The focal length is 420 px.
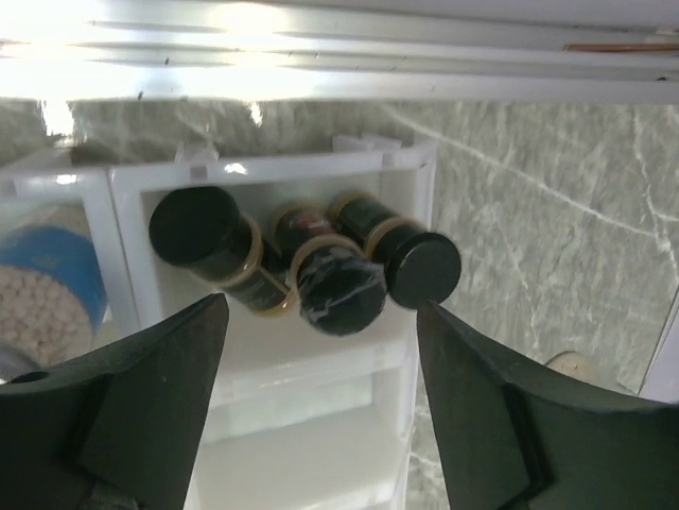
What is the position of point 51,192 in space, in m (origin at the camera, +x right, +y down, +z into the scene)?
(-0.119, -0.027, 0.170)

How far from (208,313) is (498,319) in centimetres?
31.9

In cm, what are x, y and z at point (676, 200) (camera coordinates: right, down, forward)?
(32.7, -5.5, 39.7)

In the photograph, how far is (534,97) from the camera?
0.31m

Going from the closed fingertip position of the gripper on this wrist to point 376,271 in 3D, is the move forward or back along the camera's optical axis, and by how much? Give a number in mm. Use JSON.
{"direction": "forward", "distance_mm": 39}

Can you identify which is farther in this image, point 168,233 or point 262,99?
point 262,99

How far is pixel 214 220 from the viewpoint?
0.19 metres

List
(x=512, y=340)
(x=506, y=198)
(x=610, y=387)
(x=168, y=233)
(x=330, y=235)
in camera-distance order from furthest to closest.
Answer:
(x=610, y=387)
(x=512, y=340)
(x=506, y=198)
(x=330, y=235)
(x=168, y=233)

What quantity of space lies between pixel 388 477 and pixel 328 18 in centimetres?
33.1

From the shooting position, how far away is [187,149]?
9.62 inches

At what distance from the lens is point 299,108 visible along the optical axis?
25.7cm

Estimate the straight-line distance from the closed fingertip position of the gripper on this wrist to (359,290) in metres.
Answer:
0.04

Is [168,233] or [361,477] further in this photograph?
[361,477]

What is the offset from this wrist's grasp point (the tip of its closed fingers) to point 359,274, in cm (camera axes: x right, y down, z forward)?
(1.5, -1.0, 3.7)

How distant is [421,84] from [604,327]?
1.091 feet

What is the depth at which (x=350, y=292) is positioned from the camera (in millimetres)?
185

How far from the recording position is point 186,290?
21.1cm

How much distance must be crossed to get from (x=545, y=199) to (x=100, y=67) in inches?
13.08

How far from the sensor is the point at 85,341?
171 millimetres

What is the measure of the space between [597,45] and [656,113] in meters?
0.09

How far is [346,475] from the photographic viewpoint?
316 mm

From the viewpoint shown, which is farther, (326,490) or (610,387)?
(610,387)

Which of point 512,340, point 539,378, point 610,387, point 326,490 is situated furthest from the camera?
point 610,387

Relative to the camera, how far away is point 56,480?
0.06 m

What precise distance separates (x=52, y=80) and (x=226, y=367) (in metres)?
0.18

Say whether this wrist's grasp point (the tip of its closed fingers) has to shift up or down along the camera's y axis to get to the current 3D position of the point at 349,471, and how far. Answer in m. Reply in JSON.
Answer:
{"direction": "down", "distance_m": 0.146}

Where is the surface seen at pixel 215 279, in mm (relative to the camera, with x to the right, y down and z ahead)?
(-60, 11, 202)
